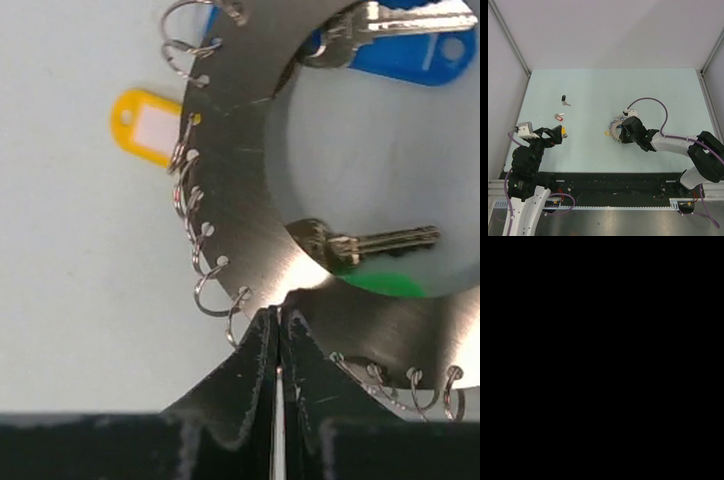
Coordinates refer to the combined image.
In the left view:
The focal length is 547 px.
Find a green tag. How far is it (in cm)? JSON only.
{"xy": [383, 283], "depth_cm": 17.3}
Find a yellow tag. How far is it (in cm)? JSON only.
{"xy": [150, 127], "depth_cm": 19.7}
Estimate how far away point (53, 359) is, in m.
0.228
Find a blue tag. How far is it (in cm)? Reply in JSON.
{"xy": [404, 42], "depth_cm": 16.2}
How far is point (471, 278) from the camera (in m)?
0.167
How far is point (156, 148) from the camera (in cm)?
19.7
